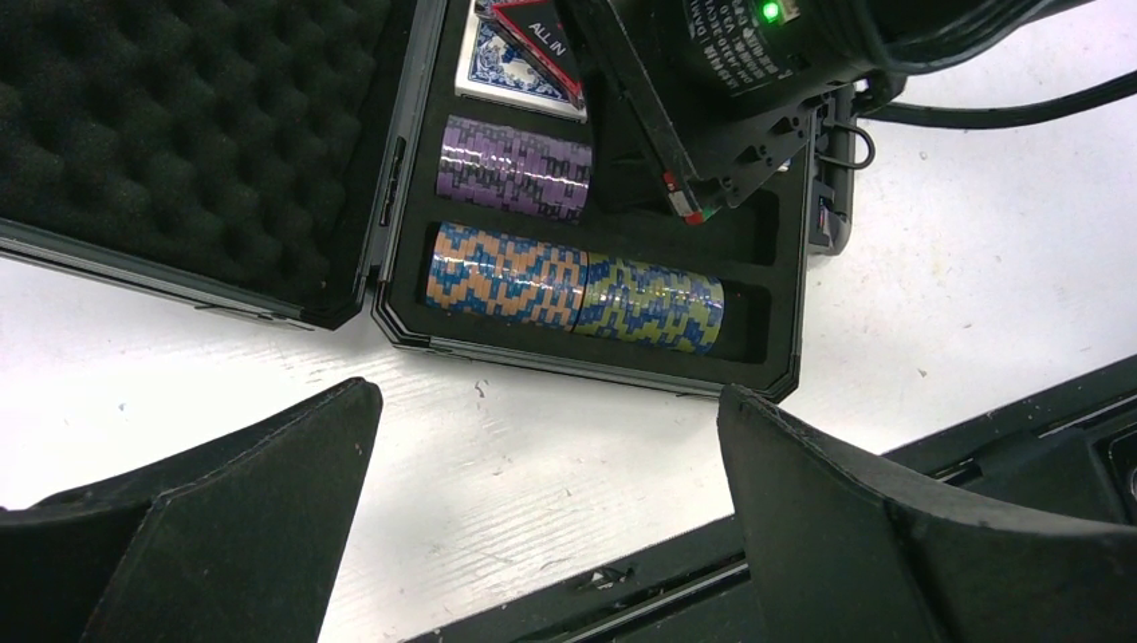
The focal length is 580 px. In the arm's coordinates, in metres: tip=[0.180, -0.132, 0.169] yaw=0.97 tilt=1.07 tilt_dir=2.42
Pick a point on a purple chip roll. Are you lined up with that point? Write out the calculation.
Purple chip roll: at (515, 170)
Where the gripper would land, going straight down: (487, 411)
Offset right in the image ≈ 0.002 m
Offset up in the image ≈ 0.105 m
Image right, in the arm's axes = (cos(yaw), sin(yaw)) = (cos(0.97), sin(0.97)) = (0.565, 0.825)
Image up, in the arm's axes = (-sin(yaw), cos(yaw)) = (-0.825, 0.565)
Move = offset right * image right + offset up * image up = 0.002 * (0.565, 0.825) + 0.105 * (-0.825, 0.565) = (-0.085, 0.061) m
New position = tip + move = (0.180, -0.132) + (-0.085, 0.061) = (0.095, -0.071) m
Distance to move = sqrt((-0.085)^2 + 0.061^2) = 0.105 m
Lined up (within 0.02 m)? 0.105 >= 0.02, so no
